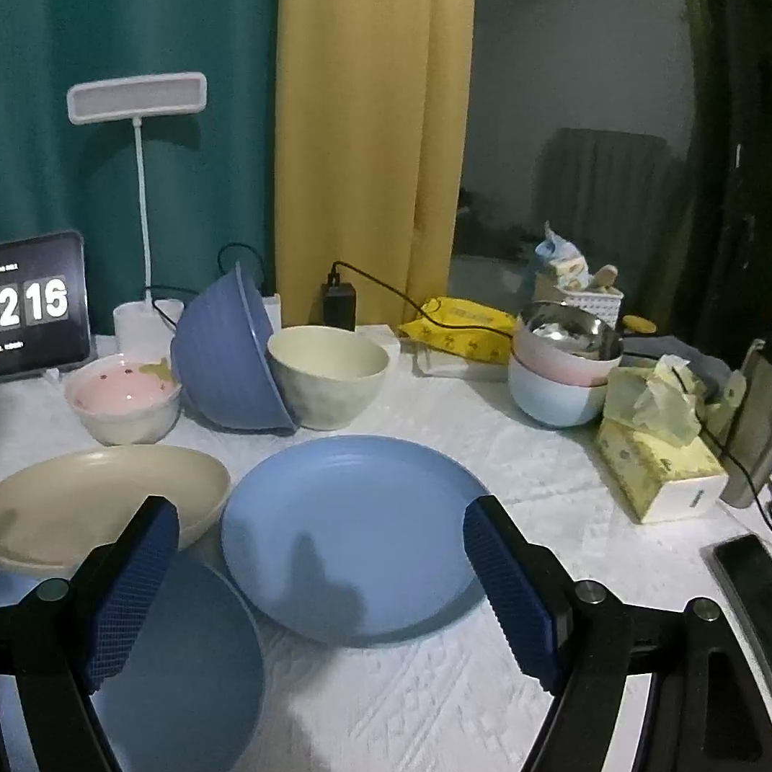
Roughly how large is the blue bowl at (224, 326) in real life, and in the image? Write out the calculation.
Real size ~ 12.6 cm
Edge pixels: (207, 288), (242, 431)
Apparent size = sqrt((242 - 207)**2 + (431 - 288)**2) = 147 px
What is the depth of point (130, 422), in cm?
35.1
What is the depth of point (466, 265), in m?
0.807
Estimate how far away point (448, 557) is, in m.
0.280
